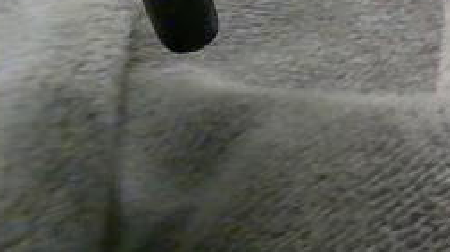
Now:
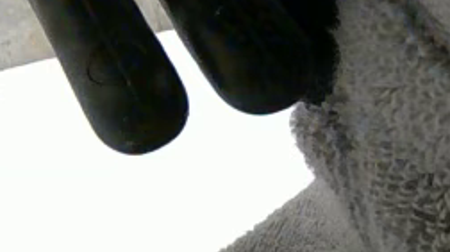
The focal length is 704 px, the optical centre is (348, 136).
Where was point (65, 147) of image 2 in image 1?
out of view
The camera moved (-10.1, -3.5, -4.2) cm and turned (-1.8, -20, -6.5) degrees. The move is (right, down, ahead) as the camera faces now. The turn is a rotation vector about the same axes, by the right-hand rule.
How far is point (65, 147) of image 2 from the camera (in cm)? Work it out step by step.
Match in image 1: out of view, so can't triangulate
Depth ≈ 49.2 cm
